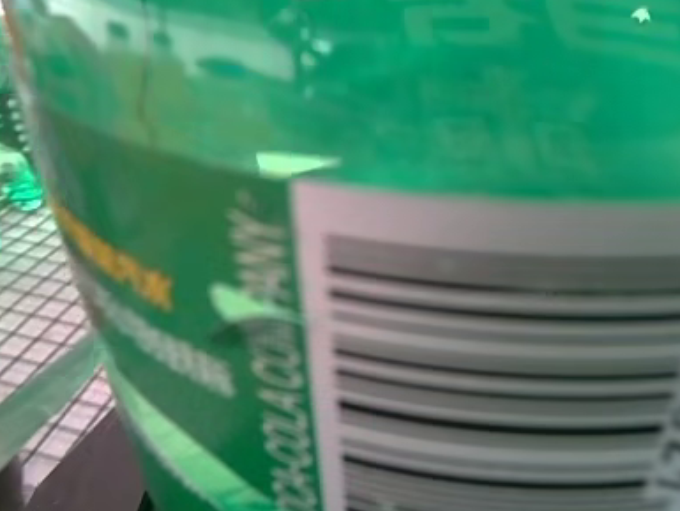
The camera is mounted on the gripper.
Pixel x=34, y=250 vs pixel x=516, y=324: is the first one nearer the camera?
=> No
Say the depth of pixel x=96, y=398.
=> Approx. 27.5 cm
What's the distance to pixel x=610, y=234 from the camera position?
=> Approx. 3.6 cm
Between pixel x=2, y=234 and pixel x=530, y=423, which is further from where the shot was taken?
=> Pixel x=2, y=234
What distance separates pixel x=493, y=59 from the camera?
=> Approx. 3.7 cm
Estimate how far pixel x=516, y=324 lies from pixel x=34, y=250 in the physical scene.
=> Approx. 35.7 cm
